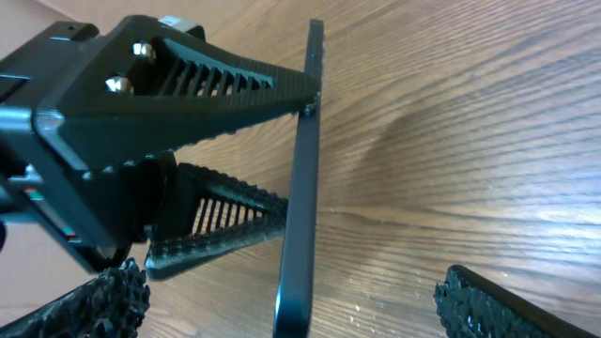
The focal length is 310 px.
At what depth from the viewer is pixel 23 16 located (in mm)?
672

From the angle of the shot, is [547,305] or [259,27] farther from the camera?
[259,27]

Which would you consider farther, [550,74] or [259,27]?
[259,27]

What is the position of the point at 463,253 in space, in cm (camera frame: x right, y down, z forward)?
(11.3, 5.9, 20.7)

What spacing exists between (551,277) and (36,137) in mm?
244

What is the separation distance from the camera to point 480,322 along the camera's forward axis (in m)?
0.077

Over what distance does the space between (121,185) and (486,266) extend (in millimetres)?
215

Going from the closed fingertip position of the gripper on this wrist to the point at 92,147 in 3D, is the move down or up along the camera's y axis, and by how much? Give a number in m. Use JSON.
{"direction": "up", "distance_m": 0.040}

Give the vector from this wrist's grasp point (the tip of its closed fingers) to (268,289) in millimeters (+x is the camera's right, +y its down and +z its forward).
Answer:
(-32, 97, 233)

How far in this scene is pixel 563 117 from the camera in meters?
0.188

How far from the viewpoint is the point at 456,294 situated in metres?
0.087

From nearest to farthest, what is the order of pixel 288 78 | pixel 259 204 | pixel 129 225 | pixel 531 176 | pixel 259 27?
1. pixel 288 78
2. pixel 129 225
3. pixel 259 204
4. pixel 531 176
5. pixel 259 27

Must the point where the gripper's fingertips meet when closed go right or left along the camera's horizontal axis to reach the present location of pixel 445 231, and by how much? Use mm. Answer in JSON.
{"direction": "right", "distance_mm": 107}

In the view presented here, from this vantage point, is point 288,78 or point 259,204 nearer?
point 288,78

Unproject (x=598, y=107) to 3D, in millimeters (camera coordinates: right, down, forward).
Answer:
(178, -35, 179)

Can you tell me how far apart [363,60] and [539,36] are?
15.0cm

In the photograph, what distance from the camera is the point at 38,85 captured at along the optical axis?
0.288 ft

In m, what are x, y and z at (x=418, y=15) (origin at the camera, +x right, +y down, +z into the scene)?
(0.115, -0.145, 0.288)

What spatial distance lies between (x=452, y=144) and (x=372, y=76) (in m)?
0.114

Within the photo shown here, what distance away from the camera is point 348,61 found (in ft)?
1.108

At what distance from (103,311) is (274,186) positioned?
0.295 m

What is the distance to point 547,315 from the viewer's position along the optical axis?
2.49 inches

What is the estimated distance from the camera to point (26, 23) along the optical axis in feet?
2.212

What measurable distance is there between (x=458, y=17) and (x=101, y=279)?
0.304m

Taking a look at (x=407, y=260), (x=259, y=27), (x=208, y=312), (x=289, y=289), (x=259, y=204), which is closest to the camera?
(x=289, y=289)

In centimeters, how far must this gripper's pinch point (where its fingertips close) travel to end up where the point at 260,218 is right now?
6.8

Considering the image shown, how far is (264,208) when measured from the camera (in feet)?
0.547
